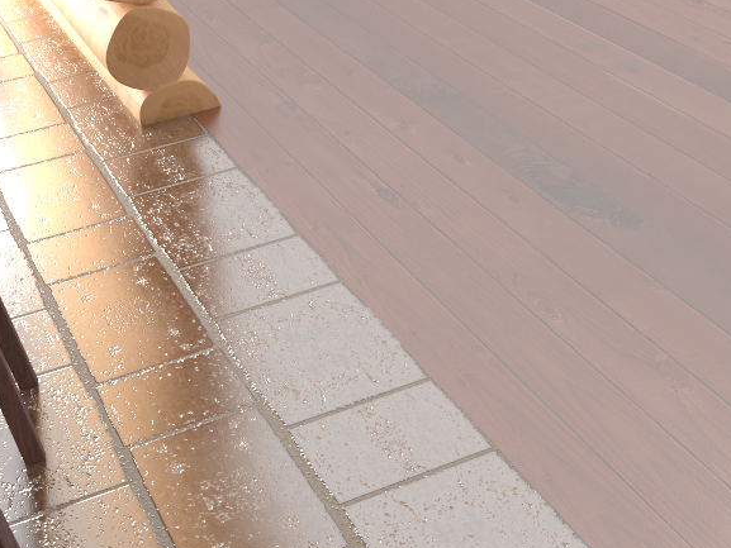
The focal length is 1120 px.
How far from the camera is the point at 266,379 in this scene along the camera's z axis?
2953mm

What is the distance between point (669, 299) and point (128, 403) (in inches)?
59.5

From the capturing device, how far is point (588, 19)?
4.92 metres

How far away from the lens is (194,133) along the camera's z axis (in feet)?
13.7

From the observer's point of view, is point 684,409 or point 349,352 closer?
point 684,409

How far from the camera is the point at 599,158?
12.8ft

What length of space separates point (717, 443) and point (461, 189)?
52.6 inches

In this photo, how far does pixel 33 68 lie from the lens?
187 inches

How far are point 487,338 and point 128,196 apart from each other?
4.63 feet

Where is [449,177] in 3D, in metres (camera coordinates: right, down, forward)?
(0.28, -0.32, 3.82)

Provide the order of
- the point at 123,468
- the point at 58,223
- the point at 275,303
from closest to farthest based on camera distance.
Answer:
the point at 123,468 < the point at 275,303 < the point at 58,223

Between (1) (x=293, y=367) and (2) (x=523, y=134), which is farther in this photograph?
(2) (x=523, y=134)

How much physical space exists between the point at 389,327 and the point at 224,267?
590 millimetres

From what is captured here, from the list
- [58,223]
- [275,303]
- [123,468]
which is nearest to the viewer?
[123,468]

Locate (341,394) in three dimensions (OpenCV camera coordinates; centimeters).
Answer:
(-6, 31, 289)

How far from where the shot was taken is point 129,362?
3025mm

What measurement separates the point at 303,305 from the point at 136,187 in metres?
0.95

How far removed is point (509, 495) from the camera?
2588 mm

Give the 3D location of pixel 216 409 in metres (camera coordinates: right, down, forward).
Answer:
(-0.38, 0.35, 2.86)

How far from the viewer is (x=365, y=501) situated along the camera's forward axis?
2577mm

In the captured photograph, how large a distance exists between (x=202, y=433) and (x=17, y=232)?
4.07 feet

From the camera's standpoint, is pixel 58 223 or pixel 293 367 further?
pixel 58 223

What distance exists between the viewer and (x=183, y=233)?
141 inches
